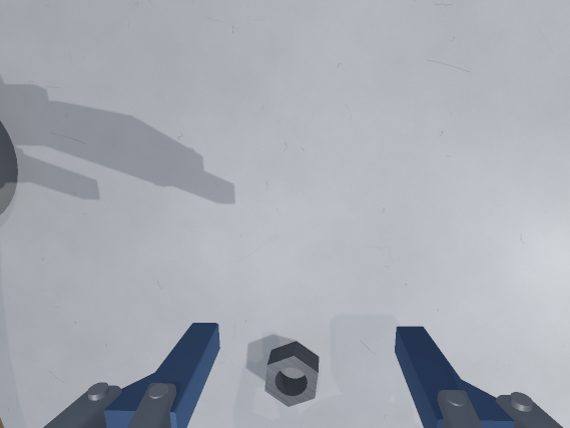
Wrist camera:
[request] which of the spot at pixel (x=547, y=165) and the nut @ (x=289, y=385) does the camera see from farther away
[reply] nut @ (x=289, y=385)
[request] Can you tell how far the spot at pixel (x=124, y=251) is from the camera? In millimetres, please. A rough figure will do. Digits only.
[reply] 231
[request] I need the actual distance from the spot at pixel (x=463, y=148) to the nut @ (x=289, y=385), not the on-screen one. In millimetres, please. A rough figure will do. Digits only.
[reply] 181
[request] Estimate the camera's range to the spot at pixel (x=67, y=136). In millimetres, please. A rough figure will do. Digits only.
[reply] 220
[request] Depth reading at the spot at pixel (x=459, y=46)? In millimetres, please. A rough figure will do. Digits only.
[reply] 183
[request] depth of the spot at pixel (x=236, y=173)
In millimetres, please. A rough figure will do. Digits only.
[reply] 211
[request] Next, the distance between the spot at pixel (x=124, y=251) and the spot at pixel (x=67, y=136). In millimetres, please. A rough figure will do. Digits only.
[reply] 78
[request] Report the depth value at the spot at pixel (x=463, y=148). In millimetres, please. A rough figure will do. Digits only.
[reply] 192
